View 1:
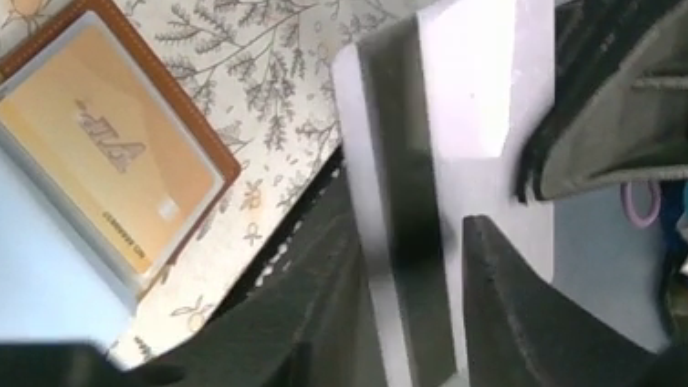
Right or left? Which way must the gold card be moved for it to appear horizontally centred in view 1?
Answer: Right
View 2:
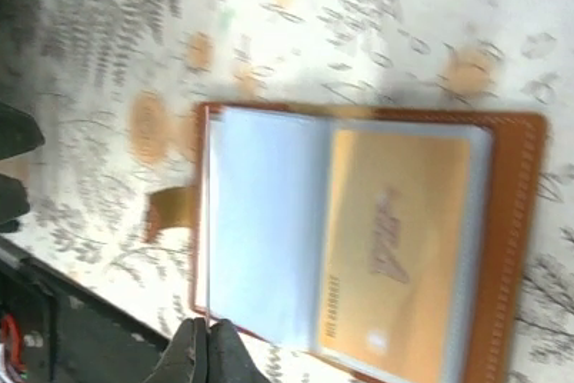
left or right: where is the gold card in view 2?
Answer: Right
